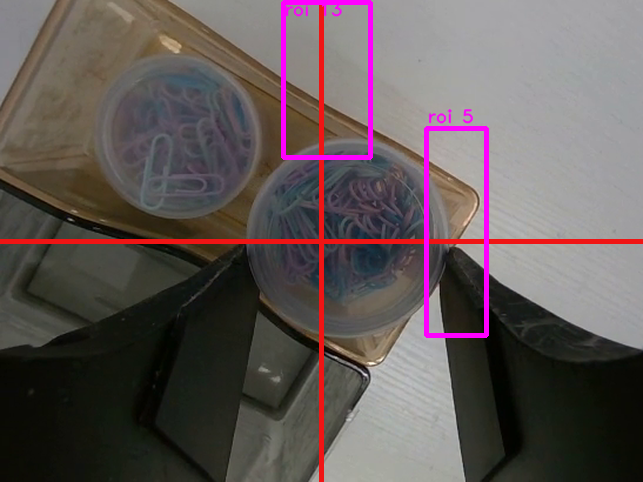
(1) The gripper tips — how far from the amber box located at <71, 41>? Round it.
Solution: 12 cm
